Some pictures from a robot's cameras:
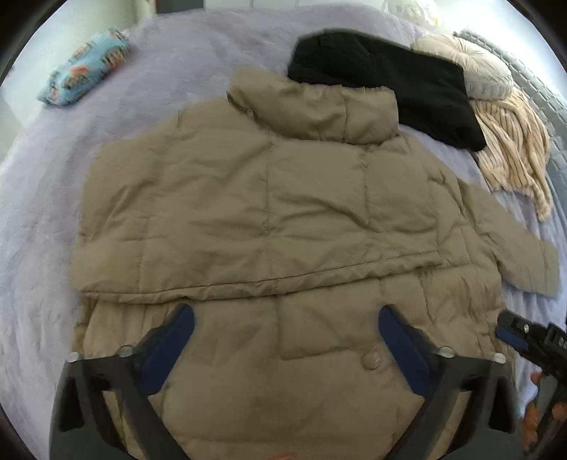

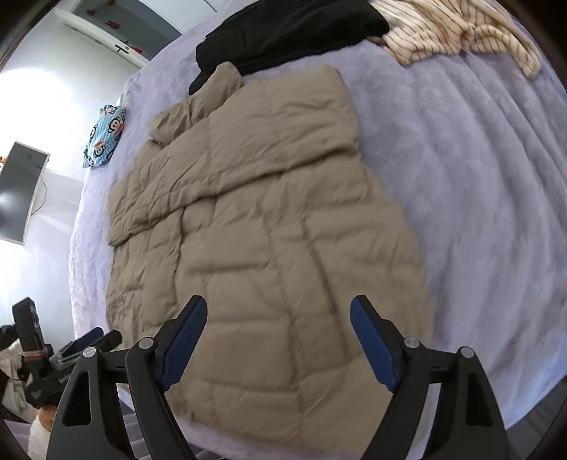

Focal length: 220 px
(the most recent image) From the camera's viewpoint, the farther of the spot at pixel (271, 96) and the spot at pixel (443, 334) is the spot at pixel (271, 96).
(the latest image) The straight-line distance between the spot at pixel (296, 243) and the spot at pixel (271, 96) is 0.225 m.
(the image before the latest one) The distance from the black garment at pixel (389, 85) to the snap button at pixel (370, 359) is 0.462 m.
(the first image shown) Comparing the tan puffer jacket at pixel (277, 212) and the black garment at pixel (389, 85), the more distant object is the black garment.
